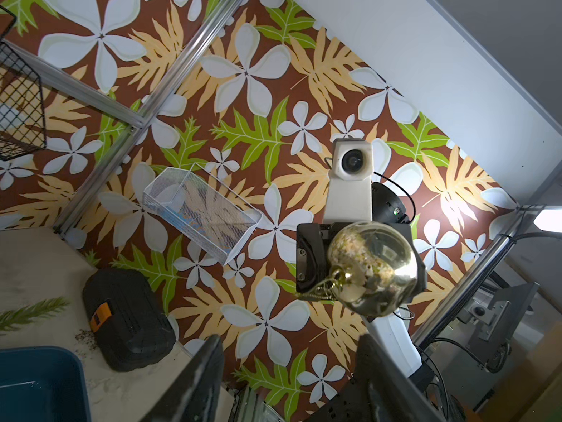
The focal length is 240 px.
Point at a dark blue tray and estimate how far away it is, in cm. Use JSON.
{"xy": [21, 388], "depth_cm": 38.9}
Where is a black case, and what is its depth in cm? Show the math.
Pixel: (136, 336)
Endpoints: (99, 269), (149, 364)
Apparent size = √((149 - 99)² + (364 - 269)²) = 107 px
Physical size ≈ 25.3 cm
Depth = focal length · physical size / apparent size = 240 · 25.3 / 107 = 56.7 cm
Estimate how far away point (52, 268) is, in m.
0.596
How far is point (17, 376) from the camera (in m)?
0.388
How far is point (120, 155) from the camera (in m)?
0.724
